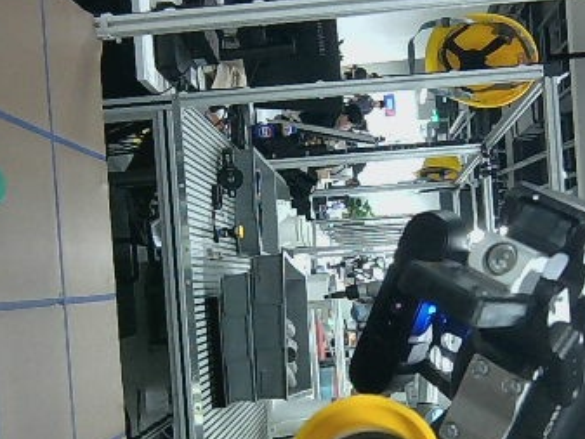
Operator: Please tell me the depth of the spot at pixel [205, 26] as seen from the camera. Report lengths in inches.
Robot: 55.3
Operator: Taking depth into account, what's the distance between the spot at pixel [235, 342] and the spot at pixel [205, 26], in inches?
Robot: 39.5
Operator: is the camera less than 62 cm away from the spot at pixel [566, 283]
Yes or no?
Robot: Yes
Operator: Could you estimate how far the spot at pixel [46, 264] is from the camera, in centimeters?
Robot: 113.0
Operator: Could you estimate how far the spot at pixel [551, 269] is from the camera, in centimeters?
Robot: 26.9
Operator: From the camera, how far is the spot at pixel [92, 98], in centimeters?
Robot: 137.8
